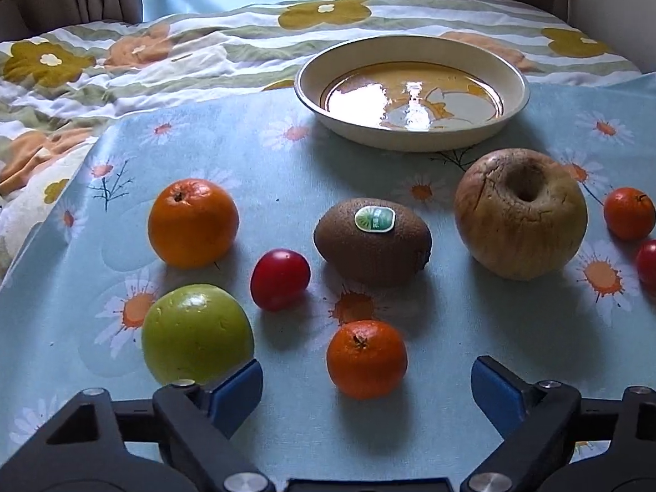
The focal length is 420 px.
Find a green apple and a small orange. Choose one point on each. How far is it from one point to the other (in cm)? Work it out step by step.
Green apple: pixel (197, 335), depth ≈ 16.1 cm
Small orange: pixel (367, 360), depth ≈ 17.2 cm
Offset across the image ≈ 7.1 cm
Depth offset = 17.2 − 16.1 = 1.1 cm
Distance = √(offset across the image² + depth offset²) = √(7.1² + 1.1²) = 7.2 cm
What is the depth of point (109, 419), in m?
0.074
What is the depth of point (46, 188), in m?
0.574
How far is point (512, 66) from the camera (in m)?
0.326
